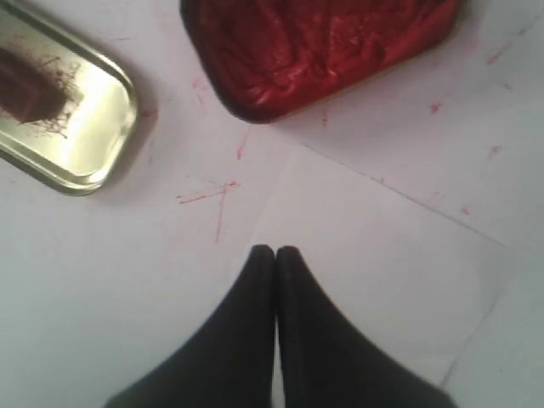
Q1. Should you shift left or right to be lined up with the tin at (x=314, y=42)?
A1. right

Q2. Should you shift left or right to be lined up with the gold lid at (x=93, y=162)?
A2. left

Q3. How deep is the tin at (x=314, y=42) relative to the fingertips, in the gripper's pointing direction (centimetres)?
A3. 13.2 centimetres

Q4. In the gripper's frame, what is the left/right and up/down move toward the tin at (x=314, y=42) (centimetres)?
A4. right by 2.2 centimetres / up by 6.8 centimetres

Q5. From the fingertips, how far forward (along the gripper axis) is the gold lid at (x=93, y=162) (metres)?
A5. 0.140 metres

